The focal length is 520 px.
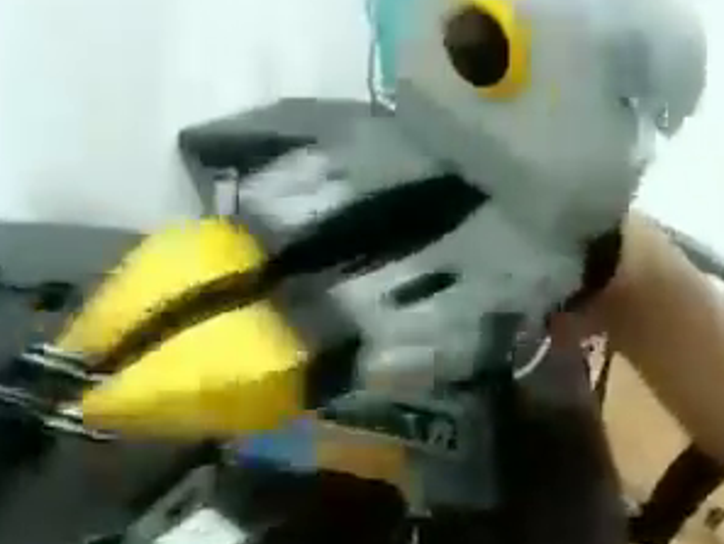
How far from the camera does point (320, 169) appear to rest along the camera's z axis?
0.532ft

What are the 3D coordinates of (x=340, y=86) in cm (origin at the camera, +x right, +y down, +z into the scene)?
(-5.8, -82.2, 221.7)

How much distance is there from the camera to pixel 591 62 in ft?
0.364

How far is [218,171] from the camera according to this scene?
3.869ft

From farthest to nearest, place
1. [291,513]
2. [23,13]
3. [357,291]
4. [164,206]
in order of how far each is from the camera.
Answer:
[164,206] → [23,13] → [291,513] → [357,291]

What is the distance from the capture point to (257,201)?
0.504 feet

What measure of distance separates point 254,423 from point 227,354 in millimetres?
18

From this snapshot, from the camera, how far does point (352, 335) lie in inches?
4.81

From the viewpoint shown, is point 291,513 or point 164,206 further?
point 164,206

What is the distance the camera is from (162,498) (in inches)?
6.18

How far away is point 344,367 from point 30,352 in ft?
0.623

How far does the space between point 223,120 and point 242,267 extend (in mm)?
1227

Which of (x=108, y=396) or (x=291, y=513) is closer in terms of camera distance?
(x=108, y=396)

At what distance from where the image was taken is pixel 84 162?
30.52 inches

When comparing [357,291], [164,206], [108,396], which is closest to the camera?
[108,396]

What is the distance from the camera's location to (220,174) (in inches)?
46.58

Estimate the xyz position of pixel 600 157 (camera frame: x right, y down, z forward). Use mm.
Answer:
(62, -30, 120)

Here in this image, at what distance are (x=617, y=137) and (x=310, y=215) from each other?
88 mm

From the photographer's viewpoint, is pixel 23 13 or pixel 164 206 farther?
pixel 164 206

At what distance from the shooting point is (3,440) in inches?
6.43

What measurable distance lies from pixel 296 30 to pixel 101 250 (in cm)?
151.4

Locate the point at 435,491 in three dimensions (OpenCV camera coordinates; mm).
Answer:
(31, 80, 182)

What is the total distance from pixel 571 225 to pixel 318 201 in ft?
0.240
